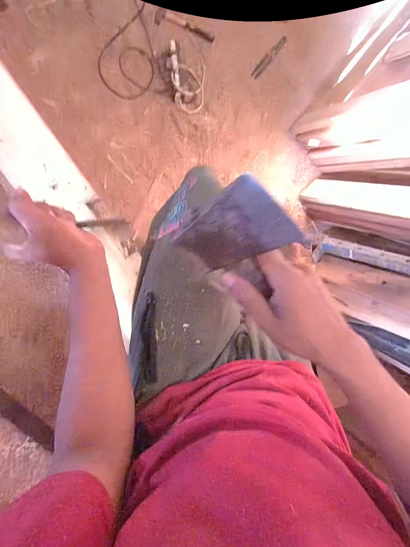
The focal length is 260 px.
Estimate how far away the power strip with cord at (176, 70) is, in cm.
117.3
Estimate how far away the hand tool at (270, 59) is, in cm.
124.4
